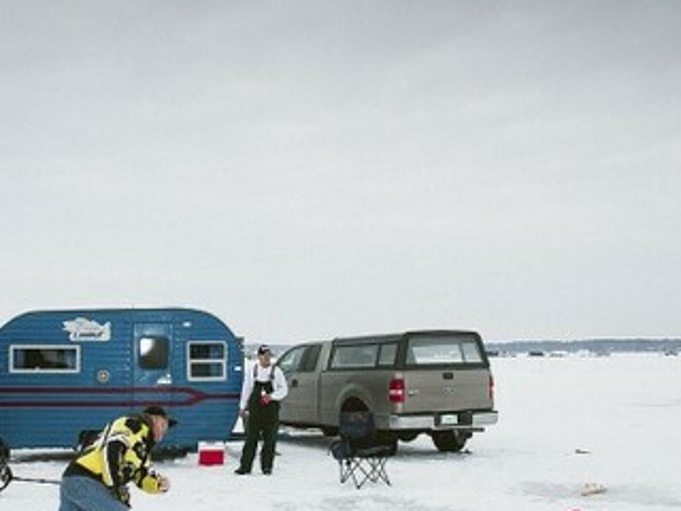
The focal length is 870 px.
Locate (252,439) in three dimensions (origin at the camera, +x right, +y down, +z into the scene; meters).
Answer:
(-1.26, 2.64, 12.18)

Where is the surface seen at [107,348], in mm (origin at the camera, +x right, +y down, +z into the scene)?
(-3691, 1476, 13407)

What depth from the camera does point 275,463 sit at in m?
13.6

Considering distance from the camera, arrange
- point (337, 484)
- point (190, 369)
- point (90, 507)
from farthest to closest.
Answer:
point (190, 369) > point (337, 484) > point (90, 507)

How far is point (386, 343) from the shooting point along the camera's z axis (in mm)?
14074

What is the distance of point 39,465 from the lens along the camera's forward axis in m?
13.2

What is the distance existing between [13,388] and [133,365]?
188cm

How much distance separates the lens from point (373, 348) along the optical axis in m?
14.4

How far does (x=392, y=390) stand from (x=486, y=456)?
2.31 m

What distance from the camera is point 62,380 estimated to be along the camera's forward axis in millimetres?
13224

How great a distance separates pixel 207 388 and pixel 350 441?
3.02 metres

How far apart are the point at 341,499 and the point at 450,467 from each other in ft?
10.7

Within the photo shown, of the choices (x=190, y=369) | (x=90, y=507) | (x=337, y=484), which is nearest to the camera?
(x=90, y=507)

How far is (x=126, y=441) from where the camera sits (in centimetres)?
624

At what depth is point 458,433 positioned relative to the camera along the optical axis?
14.6 metres

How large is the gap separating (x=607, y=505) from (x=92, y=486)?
605cm

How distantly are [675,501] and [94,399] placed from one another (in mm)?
8298

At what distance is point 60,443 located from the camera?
13.1 meters

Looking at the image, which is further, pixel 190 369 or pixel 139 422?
pixel 190 369

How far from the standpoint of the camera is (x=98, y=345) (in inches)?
527

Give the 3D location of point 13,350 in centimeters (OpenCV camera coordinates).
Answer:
(-512, 149, 1314)

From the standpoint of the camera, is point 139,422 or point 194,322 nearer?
point 139,422

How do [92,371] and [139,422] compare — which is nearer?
[139,422]
